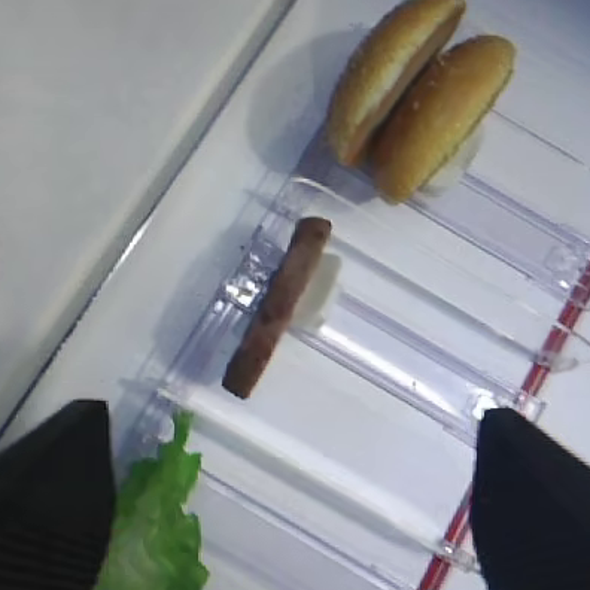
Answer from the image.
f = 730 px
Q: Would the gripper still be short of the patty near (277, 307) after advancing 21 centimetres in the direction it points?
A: no
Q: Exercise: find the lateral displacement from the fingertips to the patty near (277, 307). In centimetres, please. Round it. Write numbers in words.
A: one centimetre to the left
